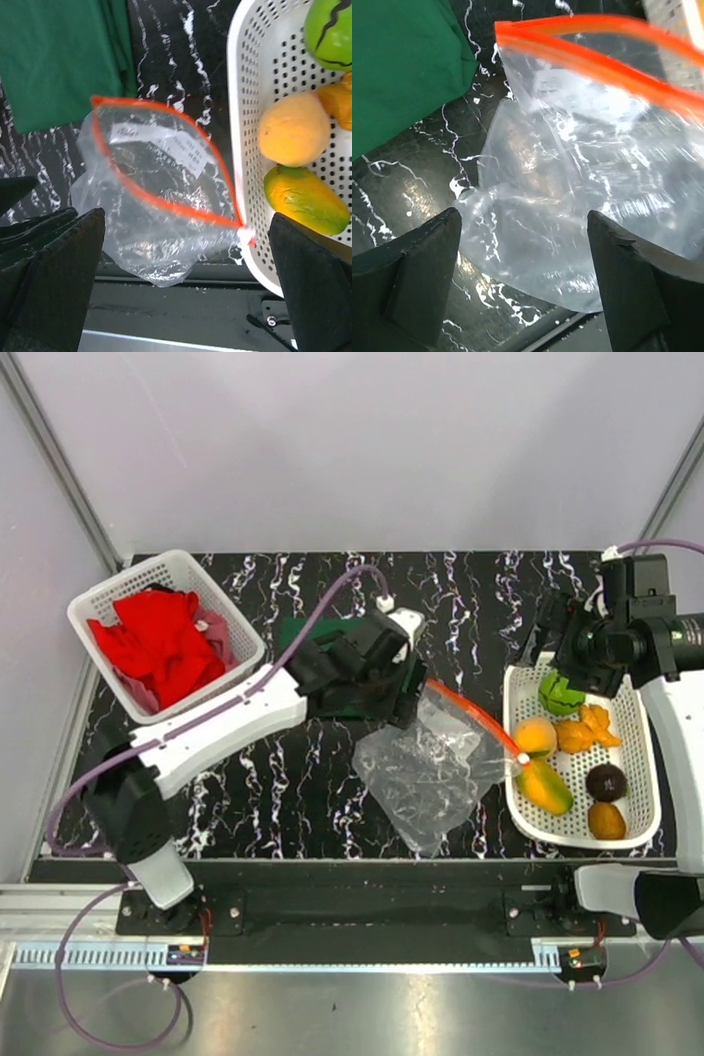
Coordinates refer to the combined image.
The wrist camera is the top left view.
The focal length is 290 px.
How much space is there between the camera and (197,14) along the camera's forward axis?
0.373 m

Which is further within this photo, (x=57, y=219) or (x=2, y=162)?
(x=2, y=162)

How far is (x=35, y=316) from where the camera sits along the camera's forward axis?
8.5 centimetres

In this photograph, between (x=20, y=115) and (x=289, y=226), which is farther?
(x=20, y=115)

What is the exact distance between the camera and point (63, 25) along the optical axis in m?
0.436

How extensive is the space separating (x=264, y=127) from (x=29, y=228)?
0.250 m

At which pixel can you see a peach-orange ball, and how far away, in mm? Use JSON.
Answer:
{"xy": [293, 128], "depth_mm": 289}

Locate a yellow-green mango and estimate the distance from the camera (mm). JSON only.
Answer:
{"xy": [307, 198], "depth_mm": 315}

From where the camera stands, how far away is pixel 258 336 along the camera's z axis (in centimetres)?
46.1

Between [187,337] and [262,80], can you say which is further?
[187,337]

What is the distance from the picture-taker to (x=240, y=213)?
12.95 inches

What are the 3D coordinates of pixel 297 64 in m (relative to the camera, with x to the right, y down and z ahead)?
(0.146, -0.133, 0.338)

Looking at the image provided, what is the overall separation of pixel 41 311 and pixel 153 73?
380 millimetres

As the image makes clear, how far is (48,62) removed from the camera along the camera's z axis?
45.9 cm

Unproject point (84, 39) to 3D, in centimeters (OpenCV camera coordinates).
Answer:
(-13.2, -19.9, 42.2)

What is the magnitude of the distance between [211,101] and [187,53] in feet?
0.234

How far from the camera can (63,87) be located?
0.455 meters

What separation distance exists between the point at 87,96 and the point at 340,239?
0.418 meters

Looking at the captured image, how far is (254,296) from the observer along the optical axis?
1.467 feet
